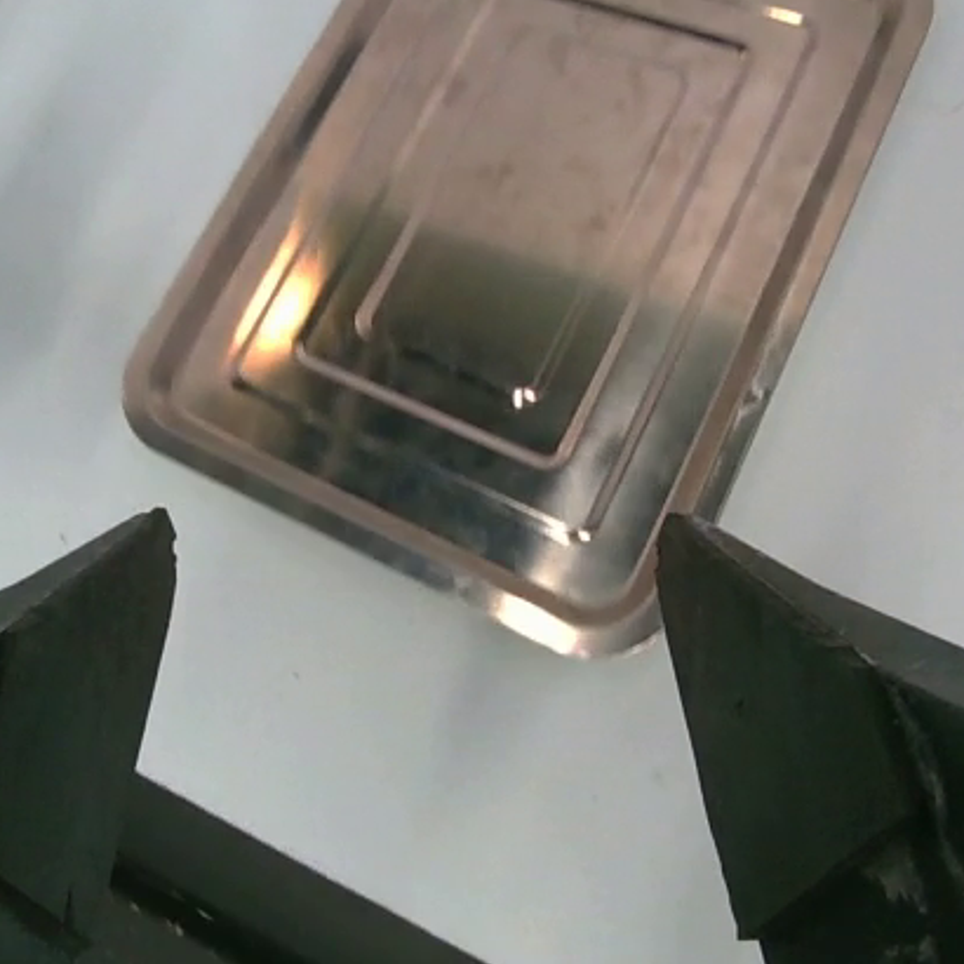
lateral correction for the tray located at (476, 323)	right
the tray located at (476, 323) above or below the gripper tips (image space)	above
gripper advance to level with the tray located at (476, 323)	0.207 m
